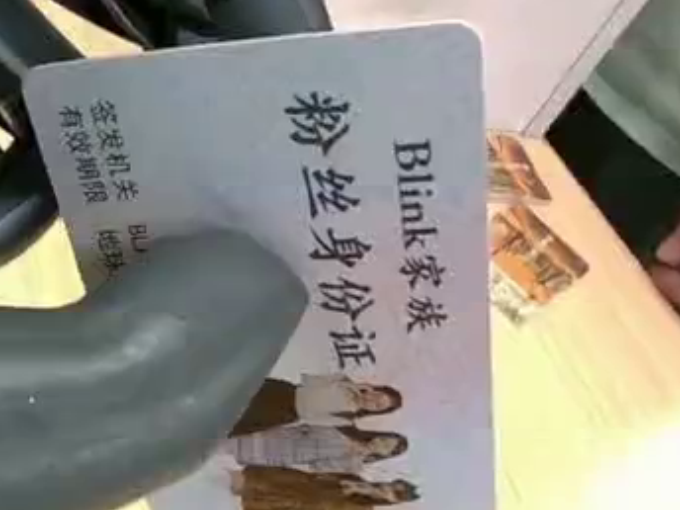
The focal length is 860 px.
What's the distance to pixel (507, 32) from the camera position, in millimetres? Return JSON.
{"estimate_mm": 461}
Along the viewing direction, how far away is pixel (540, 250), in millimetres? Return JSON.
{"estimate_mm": 461}
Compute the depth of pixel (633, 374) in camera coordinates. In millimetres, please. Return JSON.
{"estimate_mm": 428}
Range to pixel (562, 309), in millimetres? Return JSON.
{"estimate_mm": 437}
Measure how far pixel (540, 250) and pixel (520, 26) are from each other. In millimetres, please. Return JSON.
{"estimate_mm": 117}
